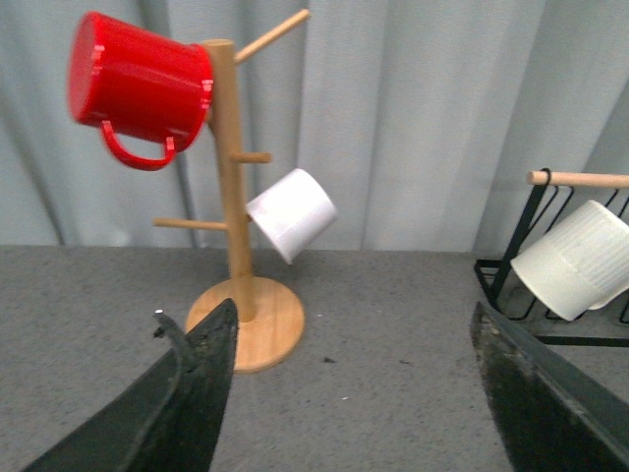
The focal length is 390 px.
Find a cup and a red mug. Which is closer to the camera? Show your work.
Cup: pixel (293, 210), depth ~ 35.4 cm
Red mug: pixel (139, 84), depth ~ 22.9 cm
Depths: 22.9 < 35.4
Closer: red mug
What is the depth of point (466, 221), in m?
0.549
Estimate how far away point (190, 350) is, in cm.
7.7
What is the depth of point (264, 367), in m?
0.396
